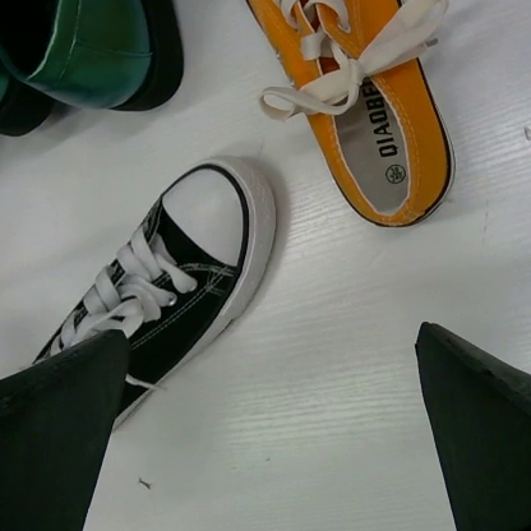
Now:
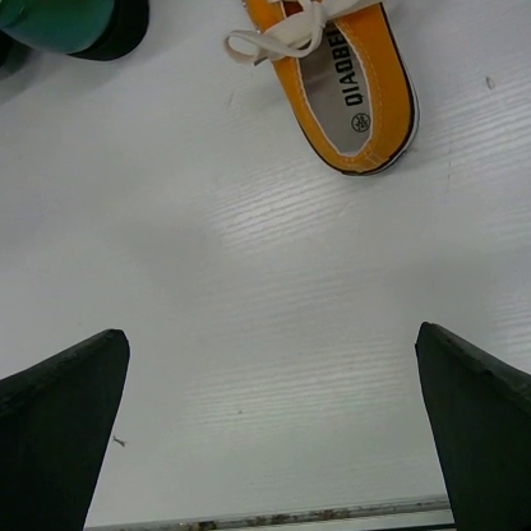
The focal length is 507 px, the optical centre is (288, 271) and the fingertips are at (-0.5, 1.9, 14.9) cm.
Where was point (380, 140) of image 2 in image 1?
[417, 198]
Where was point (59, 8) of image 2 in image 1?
[99, 69]
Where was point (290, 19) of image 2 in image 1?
[326, 77]
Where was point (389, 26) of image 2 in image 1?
[426, 79]
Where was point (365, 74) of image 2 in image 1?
[402, 130]
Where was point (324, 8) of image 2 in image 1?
[361, 66]
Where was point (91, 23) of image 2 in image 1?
[128, 80]
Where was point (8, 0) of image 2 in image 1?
[49, 66]
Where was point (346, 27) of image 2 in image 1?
[383, 83]
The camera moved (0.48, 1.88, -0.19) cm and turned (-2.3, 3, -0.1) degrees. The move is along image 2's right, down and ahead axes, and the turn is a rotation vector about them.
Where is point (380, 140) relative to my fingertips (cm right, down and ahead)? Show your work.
Same point in image 1: (417, 198)
Lens distortion: small
With the camera's turn undone = (417, 198) rotated by (2.3, -3, 0.1) degrees = (390, 178)
Shift in y = 178 - 140 = 38 px
Pixels from centre = 178 - 271 = -93 px
Depth = (focal length * move down - pixels from centre * move ahead) / shift = (507 * 1.88 - (-93) * (-0.19)) / 38 = (953.16 - 17.67) / 38 = 935.49 / 38 = 24.6 cm
Right of the camera = (x - centre x) * depth / focal length = (380 - 288) * 24.6 / 507 = 4.5 cm
Down from the camera = (y - centre y) * depth / focal length = (140 - 271) * 24.6 / 507 = -6.4 cm
Offset = (right, down, depth) - fingertips = (4.5, -6.4, 24.6) - (-0.5, 1.9, 14.9) = (5.0, -8.3, 9.7) cm
Is that point where the fingertips would close? no
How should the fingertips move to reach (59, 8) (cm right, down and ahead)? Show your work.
Same point in image 1: (99, 69)
Lens distortion: small
With the camera's turn undone = (99, 69) rotated by (2.3, -3, 0.1) degrees = (65, 40)
Shift in y = 40 - 8 = 32 px
Pixels from centre = 40 - 271 = -231 px
Depth = (focal length * move down - pixels from centre * move ahead) / shift = (507 * 1.88 - (-231) * (-0.19)) / 32 = (953.16 - 43.89) / 32 = 909.27 / 32 = 28.4 cm
Right of the camera: about -13.0 cm
Down from the camera: about -15.0 cm
Offset = (right, down, depth) - fingertips = (-13.0, -15.0, 28.4) - (-0.5, 1.9, 14.9) = (-12.5, -16.9, 13.5) cm
Is that point where the fingertips would close? no
